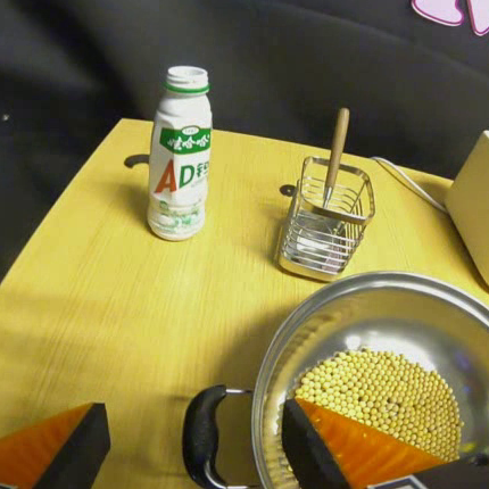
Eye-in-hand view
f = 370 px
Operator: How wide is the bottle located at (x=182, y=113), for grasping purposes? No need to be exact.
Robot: 5 cm
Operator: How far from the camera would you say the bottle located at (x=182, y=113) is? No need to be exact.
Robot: 30 cm
